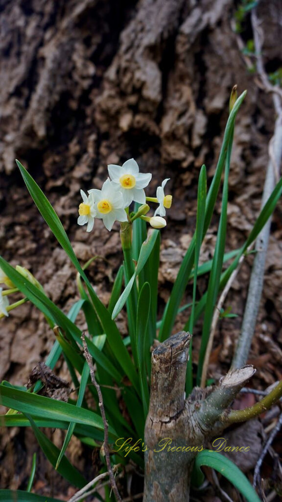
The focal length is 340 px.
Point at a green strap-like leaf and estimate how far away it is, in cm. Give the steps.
Location: (191, 249)
Endpoints: (163, 339), (243, 92)
Span in the image = sqrt((243 - 163)^2 + (339 - 92)^2) = 260 px
Actual span: about 22.1 cm
Depth = focal length * actual span / span in the image = 340 * 22.1 / 260 = 28.9 cm
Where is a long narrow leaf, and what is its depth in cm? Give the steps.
Location: (215, 267)
Endpoints: (199, 383), (233, 130)
Span in the image = sqrt((233 - 199)^2 + (383 - 130)^2) = 255 px
Actual span: about 21.4 cm
Depth = focal length * actual span / span in the image = 340 * 21.4 / 255 = 28.5 cm
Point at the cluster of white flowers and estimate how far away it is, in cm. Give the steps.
Location: (121, 197)
Endpoints: (78, 209), (167, 181)
Span in the image = sqrt((167 - 78)^2 + (209 - 181)^2) = 93 px
Actual span: about 6.3 cm
Depth = focal length * actual span / span in the image = 340 * 6.3 / 93 = 23.0 cm
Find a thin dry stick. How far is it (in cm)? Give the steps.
Location: (216, 320)
Endpoints: (200, 385), (243, 255)
Span in the image = sqrt((243 - 200)^2 + (385 - 255)^2) = 137 px
Actual span: about 12.4 cm
Depth = focal length * actual span / span in the image = 340 * 12.4 / 137 = 30.8 cm
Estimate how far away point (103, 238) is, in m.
0.415
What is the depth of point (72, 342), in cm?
27.0
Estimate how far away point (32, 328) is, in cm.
42.1
